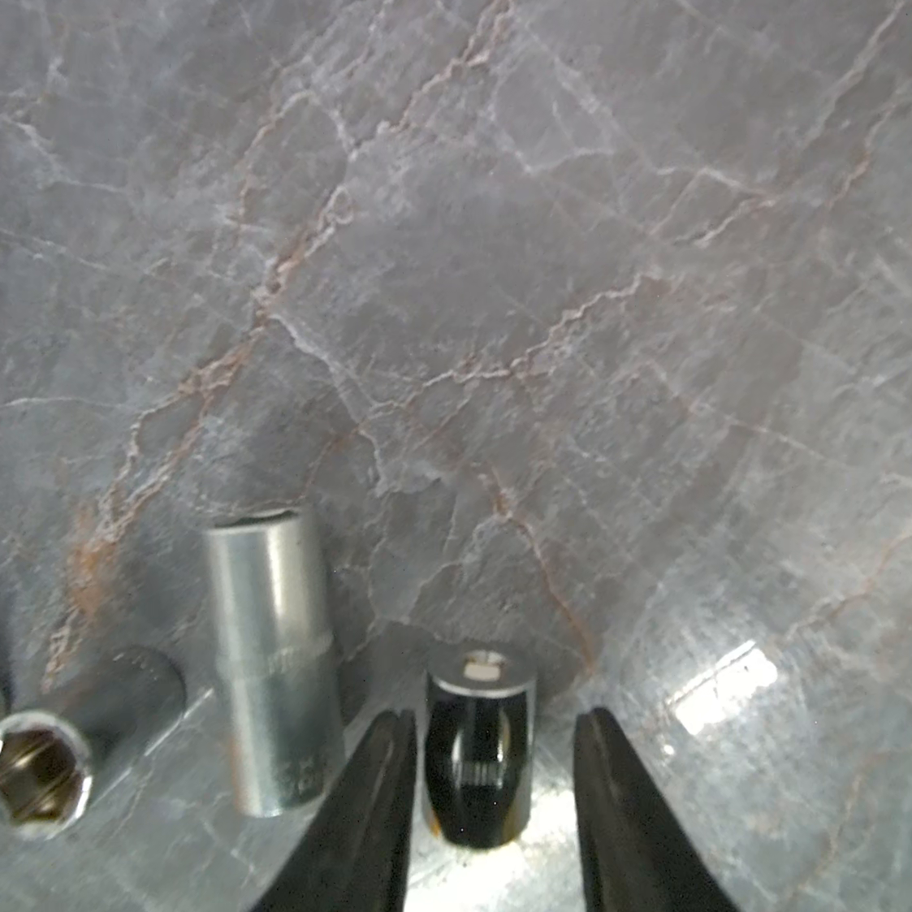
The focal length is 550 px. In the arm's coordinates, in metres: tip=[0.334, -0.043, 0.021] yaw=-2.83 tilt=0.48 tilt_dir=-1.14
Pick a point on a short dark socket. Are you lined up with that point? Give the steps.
Short dark socket: pixel (478, 751)
Where the gripper would land: (496, 738)
Offset right in the picture ≈ -0.003 m
Offset up in the picture ≈ 0.002 m
Picture right, in the arm's axes = (cos(yaw), sin(yaw)) = (cos(-2.83), sin(-2.83)) = (-0.952, -0.307)
Picture up, in the arm's axes = (-sin(yaw), cos(yaw)) = (0.307, -0.952)
Move = offset right × picture right + offset up × picture up = -0.003 × (-0.952, -0.307) + 0.002 × (0.307, -0.952) = (0.003, -0.001) m
New position = tip + move = (0.334, -0.043) + (0.003, -0.001) = (0.337, -0.044) m
Length of the move = √(0.003² + (-0.001)²) = 0.003 m
Lined up (within 0.02 m)? 0.003 < 0.02, so yes
